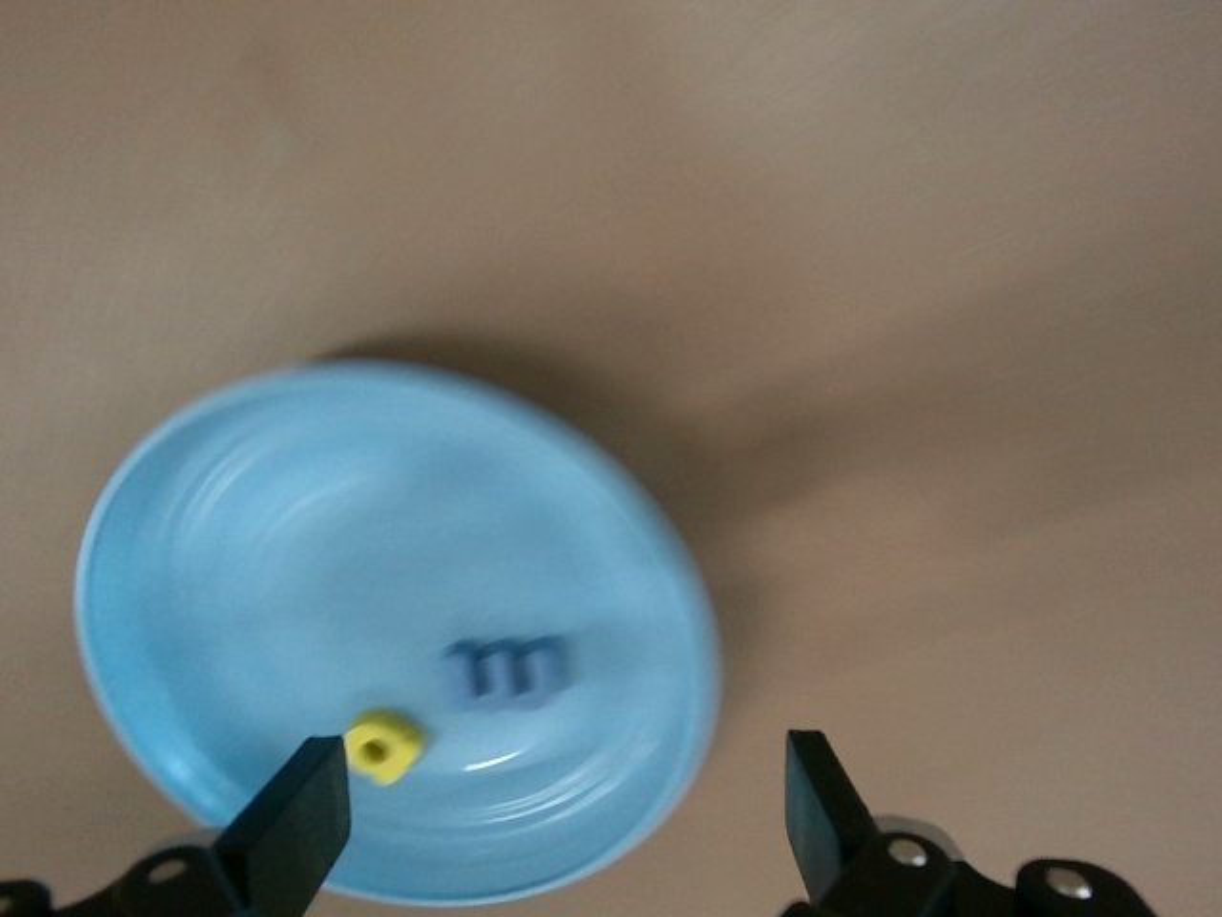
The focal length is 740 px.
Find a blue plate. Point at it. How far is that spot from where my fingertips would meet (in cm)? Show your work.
Where the fingertips would meet: at (570, 746), depth ≈ 16.4 cm
Blue plate: at (337, 543), depth ≈ 23.0 cm
Ahead = object depth - fingertip depth = 23.0 - 16.4 = 6.6 cm
Right of the fingertips ≈ -7.7 cm
Down from the fingertips ≈ -3.8 cm
Straight-line distance = √(ahead² + right² + down²) = √(6.6² + (-7.7)² + (-3.8)²) = 10.8 cm
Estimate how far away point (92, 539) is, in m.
0.21
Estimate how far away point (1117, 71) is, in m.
0.18
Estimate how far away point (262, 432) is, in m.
0.21
